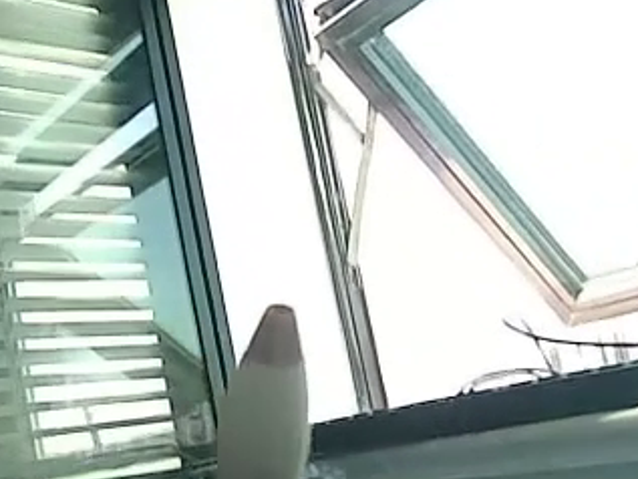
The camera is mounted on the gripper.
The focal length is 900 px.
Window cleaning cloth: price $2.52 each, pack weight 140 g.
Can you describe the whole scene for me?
The view tilts up toward some bright windows, with one framed pane swung open at the upper right and horizontal slats on the left. A pale, tapered object with a brownish tip rises from the bottom of the picture. The light outside is so strong that much of the background is washed out to white.
What's the depth of the point at (137,65) in this frame?
about 0.844 m
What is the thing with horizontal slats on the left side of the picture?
It looks like a slatted window blind.
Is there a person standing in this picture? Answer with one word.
No
From the camera, how far is the point @ (244,473)?
about 0.120 m
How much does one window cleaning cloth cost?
One window cleaning cloth costs $2.52.
